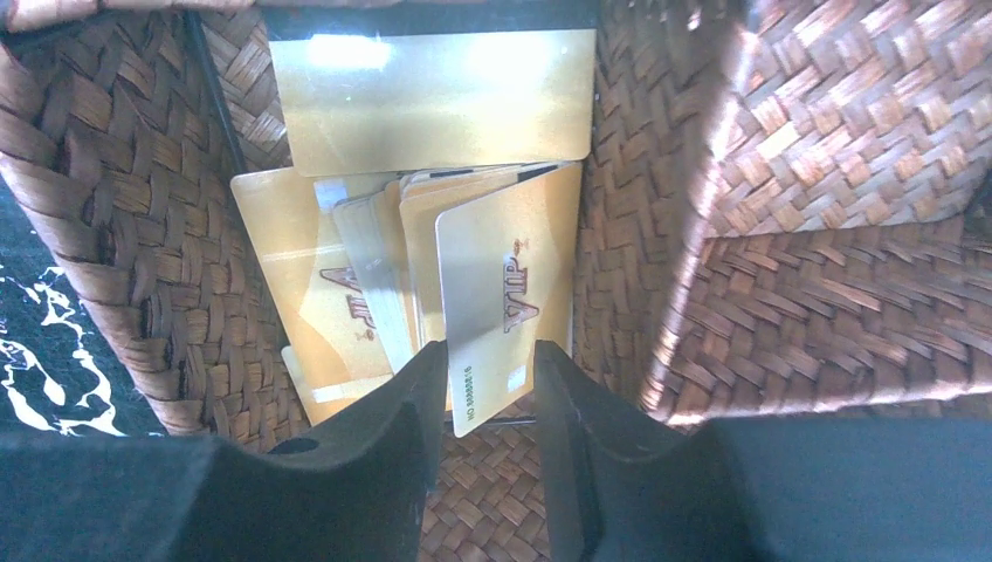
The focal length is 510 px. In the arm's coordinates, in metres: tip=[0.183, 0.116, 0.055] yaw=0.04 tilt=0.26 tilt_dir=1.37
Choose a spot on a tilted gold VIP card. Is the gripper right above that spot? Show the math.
Tilted gold VIP card: pixel (509, 293)
Where the gripper would land: (468, 319)
Gap right in the picture: about 0.014 m
Gap up in the picture: about 0.002 m
Picture right, in the arm's axes = (cos(yaw), sin(yaw)) = (cos(0.04), sin(0.04)) = (0.999, 0.040)
Picture up, in the arm's axes = (-sin(yaw), cos(yaw)) = (-0.040, 0.999)
Move = gap right * picture right + gap up * picture up = 0.014 * (0.999, 0.040) + 0.002 * (-0.040, 0.999) = (0.014, 0.003) m
Target = tip + move = (0.183, 0.116) + (0.014, 0.003) = (0.197, 0.119) m
Length of the move = sqrt(0.014^2 + 0.003^2) = 0.014 m
Lined up (within 0.02 m)? 0.014 < 0.02, so yes
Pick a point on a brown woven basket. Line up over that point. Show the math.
Brown woven basket: pixel (117, 234)
Where the gripper would land: (468, 319)
Gap right in the picture: about -0.064 m
Gap up in the picture: about 0.055 m
Picture right, in the arm's axes = (cos(yaw), sin(yaw)) = (cos(0.04), sin(0.04)) = (0.999, 0.040)
Picture up, in the arm's axes = (-sin(yaw), cos(yaw)) = (-0.040, 0.999)
Move = gap right * picture right + gap up * picture up = -0.064 * (0.999, 0.040) + 0.055 * (-0.040, 0.999) = (-0.066, 0.052) m
Target = tip + move = (0.183, 0.116) + (-0.066, 0.052) = (0.117, 0.168) m
Length of the move = sqrt((-0.066)^2 + 0.052^2) = 0.084 m
Lined up to begin with (within 0.02 m)? 0.084 >= 0.02, so no
